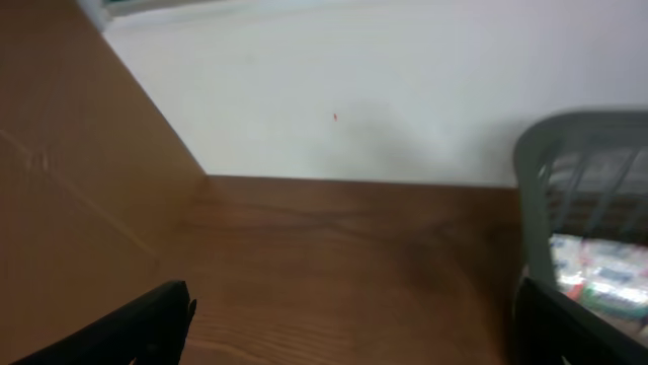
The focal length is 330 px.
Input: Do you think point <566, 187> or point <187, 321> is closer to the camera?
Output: Point <187, 321>.
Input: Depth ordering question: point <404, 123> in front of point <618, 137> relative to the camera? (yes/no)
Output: No.
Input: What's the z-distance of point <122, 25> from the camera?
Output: 19.7 inches.
